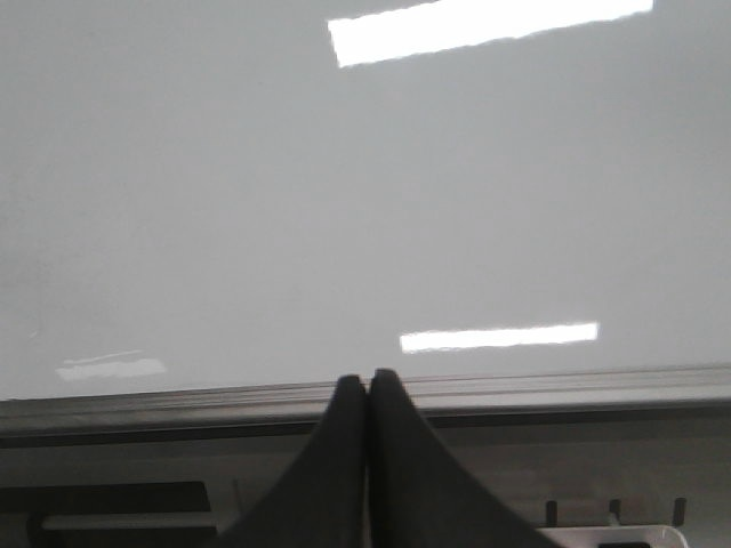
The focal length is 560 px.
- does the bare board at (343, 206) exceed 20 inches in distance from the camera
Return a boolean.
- False
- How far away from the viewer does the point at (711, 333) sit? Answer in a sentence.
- The point at (711, 333) lies at roughly 11.5 inches from the camera.
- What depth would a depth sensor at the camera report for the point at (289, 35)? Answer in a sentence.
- The point at (289, 35) is at a depth of 14.1 inches.
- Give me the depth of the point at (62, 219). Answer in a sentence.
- The estimated depth of the point at (62, 219) from the camera is 14.2 inches.
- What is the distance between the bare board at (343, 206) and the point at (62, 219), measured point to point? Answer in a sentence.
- Measured in 3D, the distance from the bare board at (343, 206) to the point at (62, 219) is 7.2 inches.
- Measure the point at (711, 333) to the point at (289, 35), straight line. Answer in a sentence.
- The estimated distance from the point at (289, 35) to the point at (711, 333) is 11.7 inches.
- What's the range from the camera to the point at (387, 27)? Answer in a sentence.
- The point at (387, 27) has a depth from the camera of 13.6 inches.
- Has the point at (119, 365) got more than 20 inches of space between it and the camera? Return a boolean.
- False
